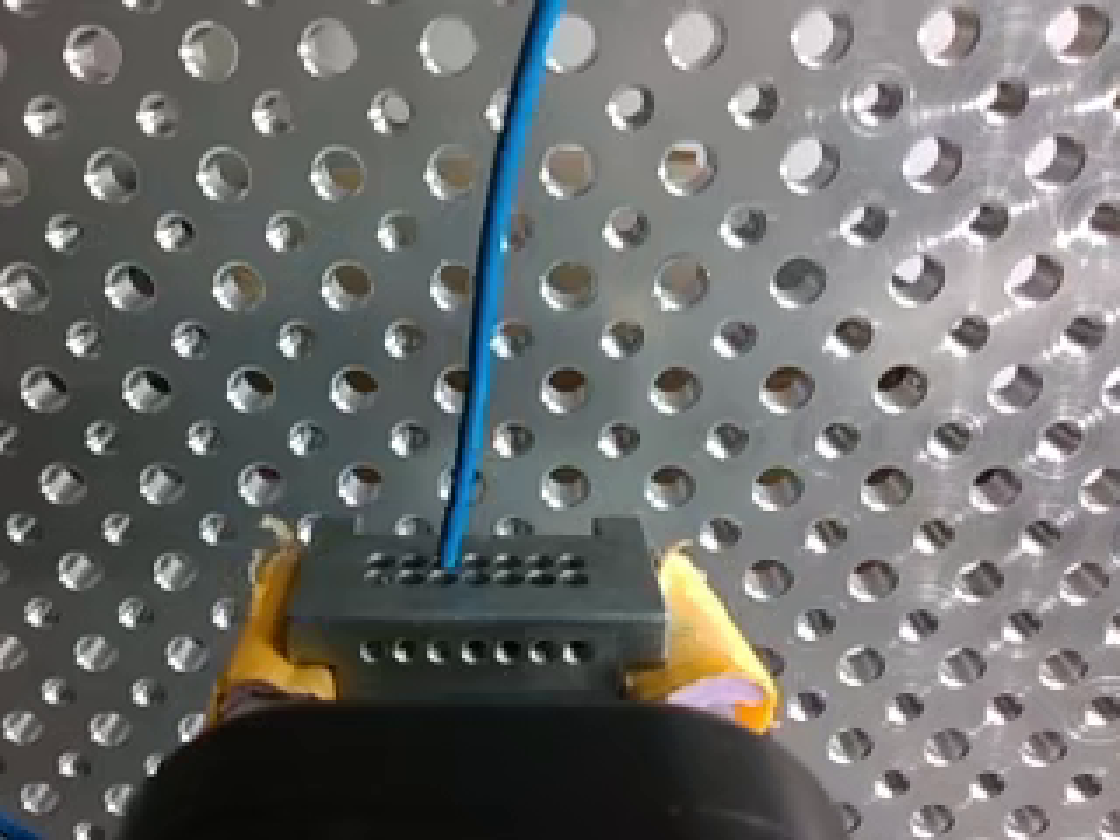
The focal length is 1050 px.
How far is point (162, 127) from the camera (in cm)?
18.4
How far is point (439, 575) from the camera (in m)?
0.13
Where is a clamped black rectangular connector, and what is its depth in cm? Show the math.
Location: (530, 624)
Endpoints: (288, 609), (663, 609)
Size in the image = 663 - 288 = 375 px
Real size ≈ 4.4 cm
Distance = focal length * real size / size in the image = 1050 * 4.4 / 375 = 12.3 cm
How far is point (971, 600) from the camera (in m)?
0.21
